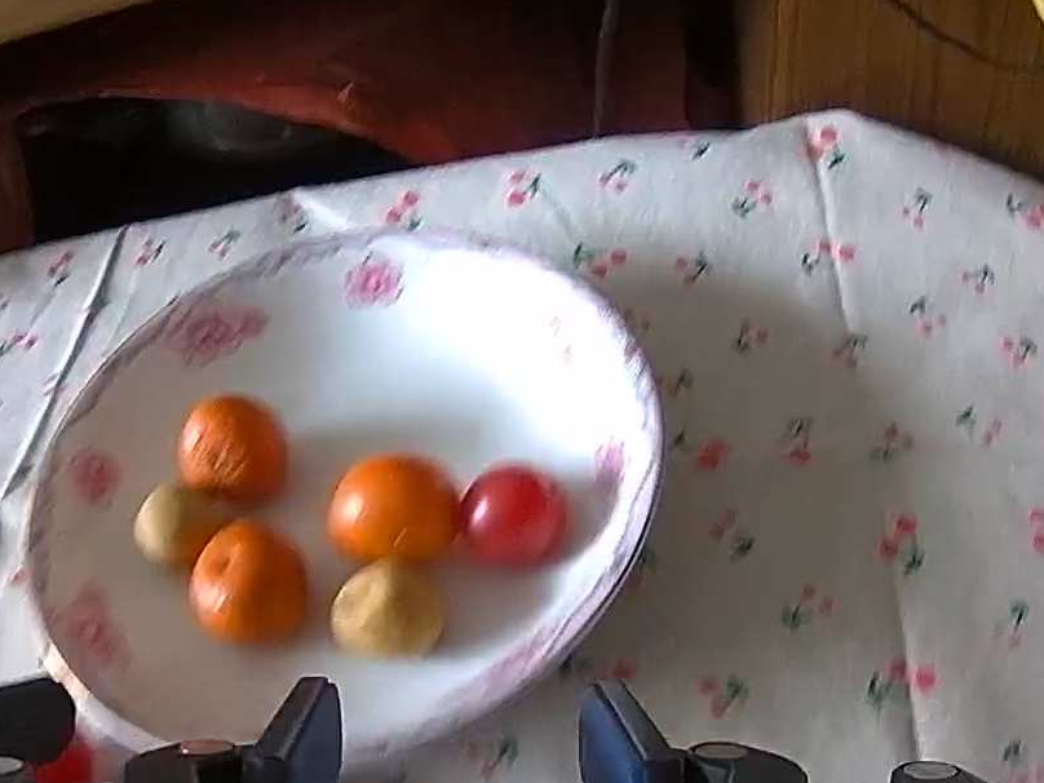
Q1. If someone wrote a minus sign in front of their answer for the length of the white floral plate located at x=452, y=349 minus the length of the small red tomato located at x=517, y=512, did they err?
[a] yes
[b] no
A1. a

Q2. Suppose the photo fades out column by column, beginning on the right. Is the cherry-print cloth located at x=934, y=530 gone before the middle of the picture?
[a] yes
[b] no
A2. a

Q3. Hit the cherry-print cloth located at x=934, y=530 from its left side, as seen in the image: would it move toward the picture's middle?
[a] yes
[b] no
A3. b

